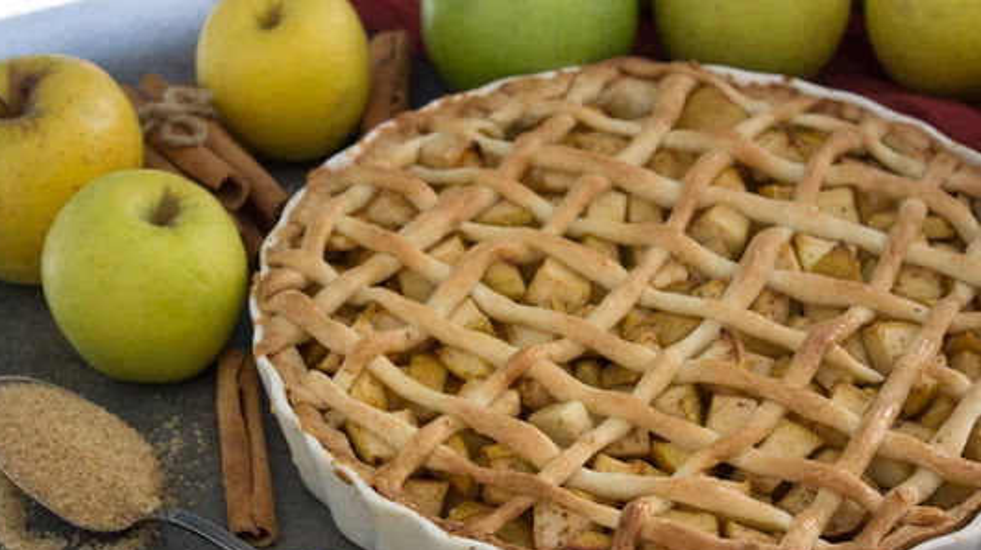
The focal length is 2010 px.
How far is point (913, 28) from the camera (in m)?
0.728
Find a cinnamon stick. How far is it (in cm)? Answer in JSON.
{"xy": [244, 449], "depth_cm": 66.3}
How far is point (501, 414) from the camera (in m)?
0.617
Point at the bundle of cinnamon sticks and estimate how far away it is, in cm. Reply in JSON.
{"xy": [215, 168], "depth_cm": 73.4}
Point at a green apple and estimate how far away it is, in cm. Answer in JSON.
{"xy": [145, 275], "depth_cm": 65.7}
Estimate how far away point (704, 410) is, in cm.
62.4
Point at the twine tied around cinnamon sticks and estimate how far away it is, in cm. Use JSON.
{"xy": [180, 115], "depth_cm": 75.0}
